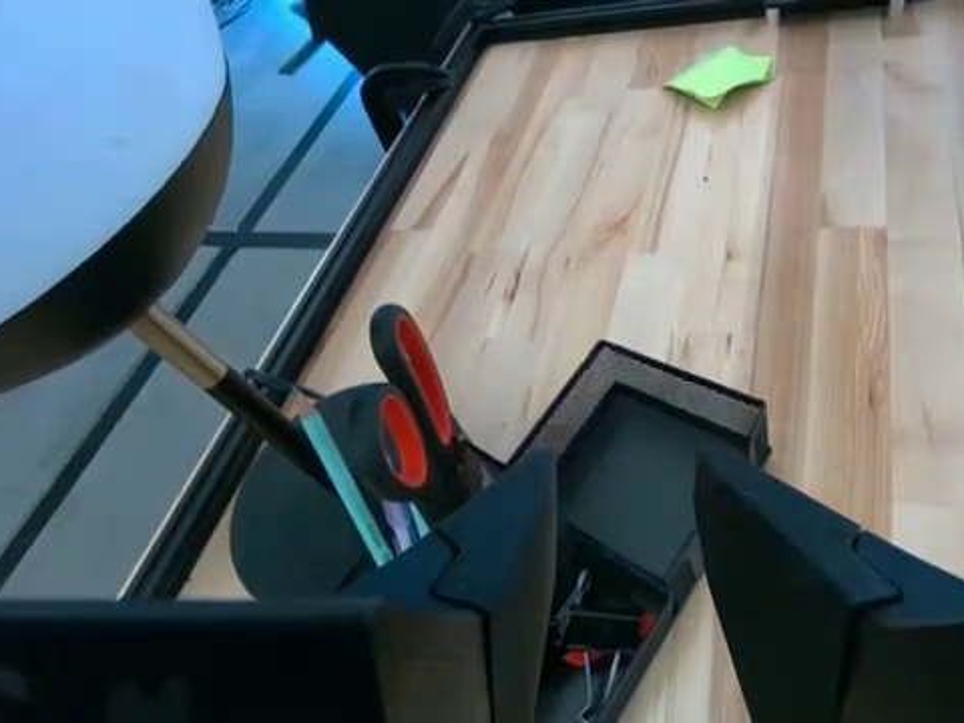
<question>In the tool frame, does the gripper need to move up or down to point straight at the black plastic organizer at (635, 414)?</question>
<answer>down</answer>
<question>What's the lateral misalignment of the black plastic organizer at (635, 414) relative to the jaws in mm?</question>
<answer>27 millimetres right</answer>
